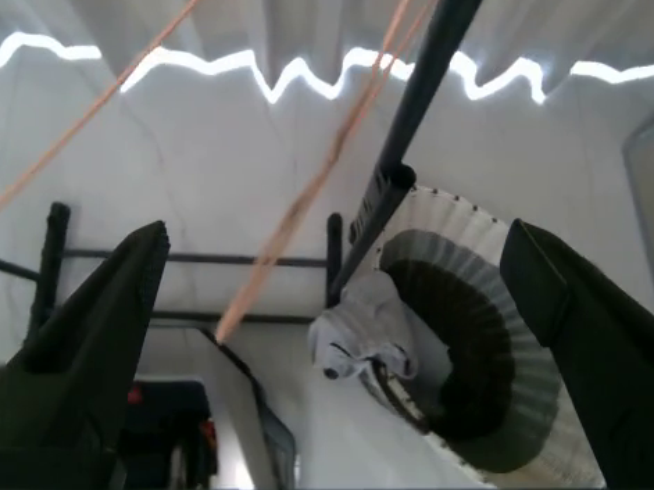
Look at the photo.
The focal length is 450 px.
Relative to the camera, the surface at (586, 56) sits at a depth of 119.2cm.
In camera coordinates, the surface at (178, 167) has a depth of 117.1cm.
The camera is separated from the surface at (428, 322) by 104.6cm.
Seen from the camera, the surface at (621, 213) lies at a depth of 121.7cm.
Measured from the camera, the surface at (561, 214) is 120.5cm away.
